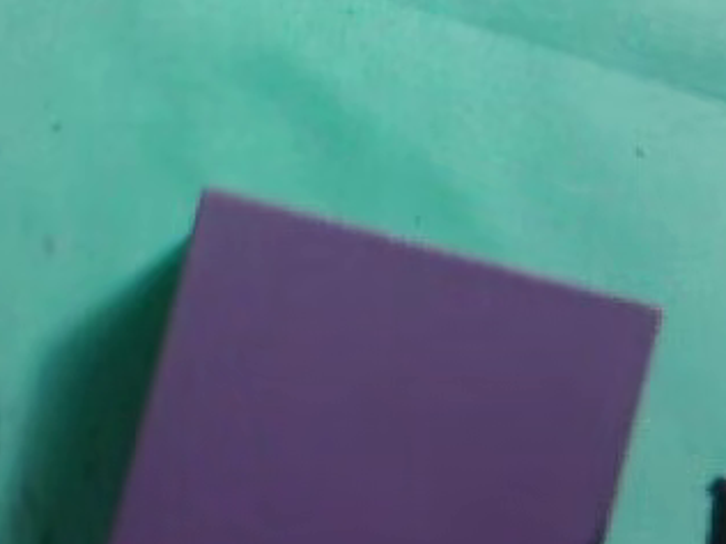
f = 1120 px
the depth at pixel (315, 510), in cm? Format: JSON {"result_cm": 13.6}
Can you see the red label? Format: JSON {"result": false}
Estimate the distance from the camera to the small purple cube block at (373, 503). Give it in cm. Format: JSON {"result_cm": 13.6}
